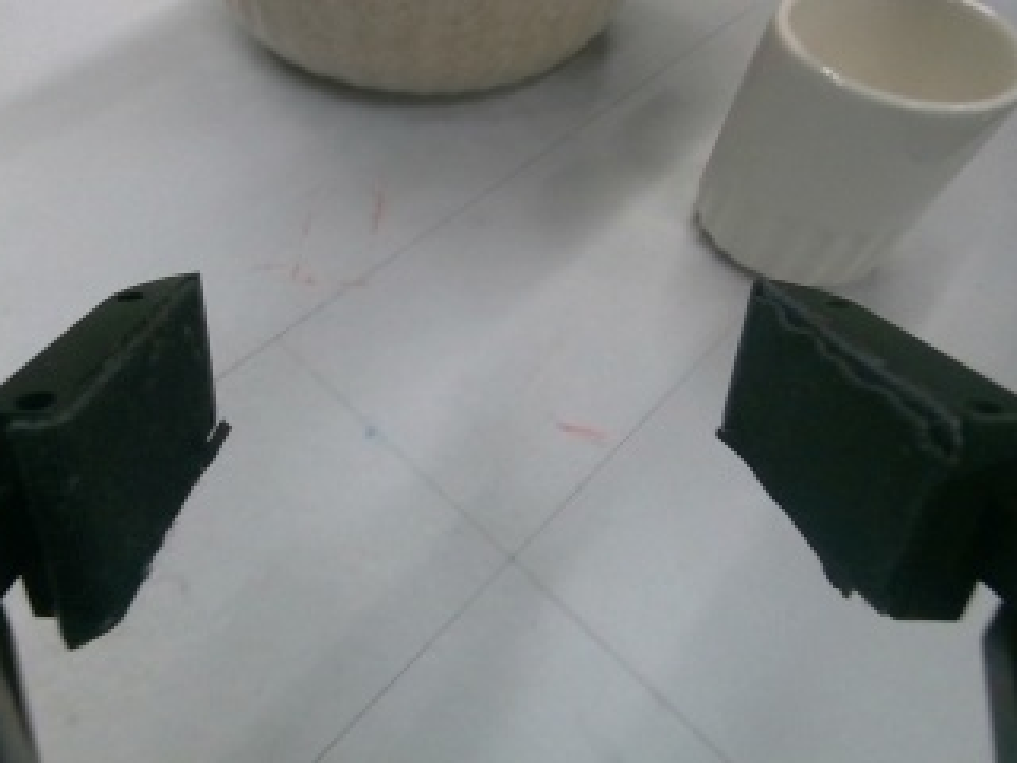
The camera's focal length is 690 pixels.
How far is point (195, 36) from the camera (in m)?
0.285
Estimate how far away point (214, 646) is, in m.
0.153
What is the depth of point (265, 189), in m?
0.236
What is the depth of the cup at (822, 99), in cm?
18.4
